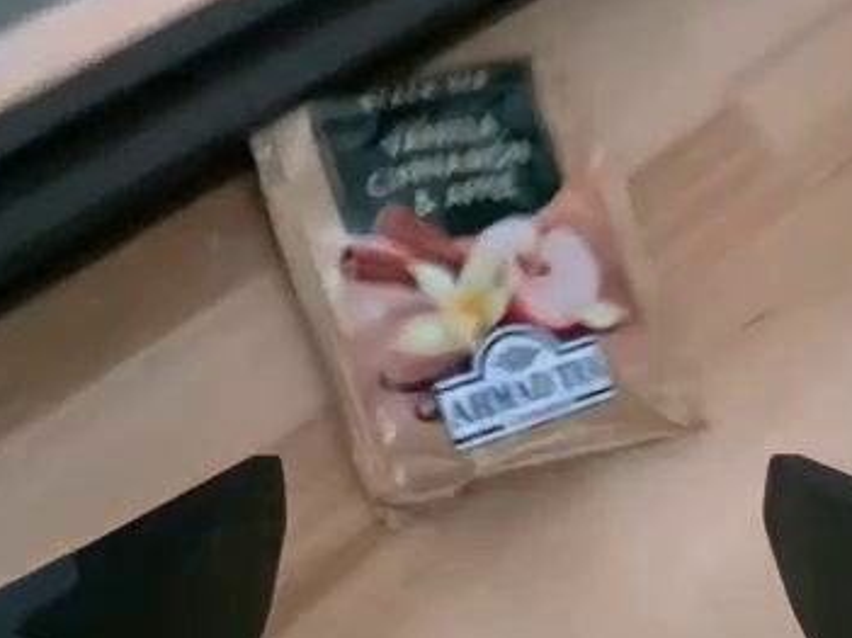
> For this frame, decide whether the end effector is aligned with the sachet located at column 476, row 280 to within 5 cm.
yes
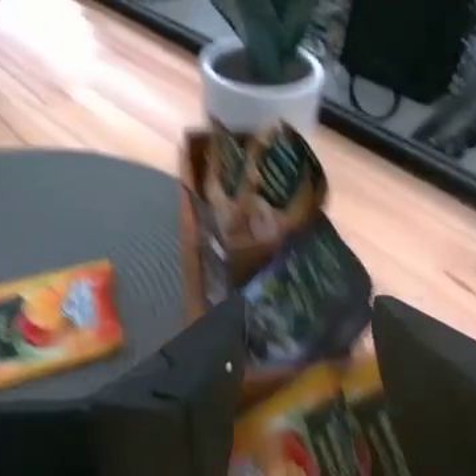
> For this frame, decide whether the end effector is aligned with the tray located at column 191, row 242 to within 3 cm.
no
